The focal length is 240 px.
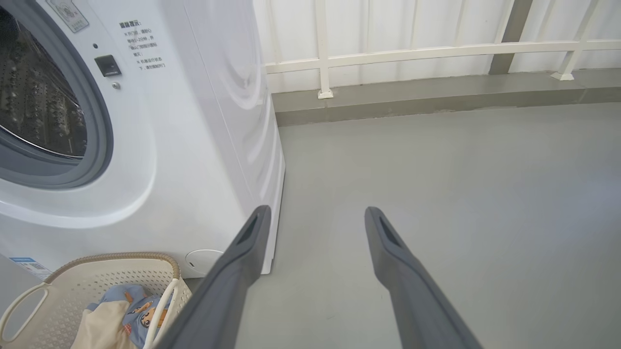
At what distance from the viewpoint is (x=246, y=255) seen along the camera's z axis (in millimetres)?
70

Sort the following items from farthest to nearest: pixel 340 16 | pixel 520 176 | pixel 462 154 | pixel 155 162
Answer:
pixel 340 16
pixel 462 154
pixel 520 176
pixel 155 162

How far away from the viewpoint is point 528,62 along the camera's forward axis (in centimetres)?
107.4

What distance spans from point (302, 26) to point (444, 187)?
82.4cm

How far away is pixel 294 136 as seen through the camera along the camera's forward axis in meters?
1.018

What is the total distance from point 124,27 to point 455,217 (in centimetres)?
70.4

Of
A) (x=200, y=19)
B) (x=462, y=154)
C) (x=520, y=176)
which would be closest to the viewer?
(x=200, y=19)

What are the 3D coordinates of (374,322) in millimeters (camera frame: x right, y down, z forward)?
(115, 270, 431)

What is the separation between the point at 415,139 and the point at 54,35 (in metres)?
0.937

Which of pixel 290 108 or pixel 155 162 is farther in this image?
pixel 290 108

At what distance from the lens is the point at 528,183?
65.0 cm

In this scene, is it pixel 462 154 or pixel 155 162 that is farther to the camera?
pixel 462 154

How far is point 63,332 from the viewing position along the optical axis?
1.381 feet

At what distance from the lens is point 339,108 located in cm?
102.8

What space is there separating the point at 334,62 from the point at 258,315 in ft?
3.115

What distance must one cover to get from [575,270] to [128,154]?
83.2 centimetres

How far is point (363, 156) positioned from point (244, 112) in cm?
52.3

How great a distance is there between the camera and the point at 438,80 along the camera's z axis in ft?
3.735

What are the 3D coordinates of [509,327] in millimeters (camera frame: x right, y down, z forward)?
(343, 265, 396)

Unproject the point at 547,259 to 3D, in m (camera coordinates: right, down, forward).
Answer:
(0.494, 0.177, 0.478)

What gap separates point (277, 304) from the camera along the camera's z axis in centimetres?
47.9

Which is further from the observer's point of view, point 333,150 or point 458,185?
point 333,150

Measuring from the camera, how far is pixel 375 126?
3.282ft
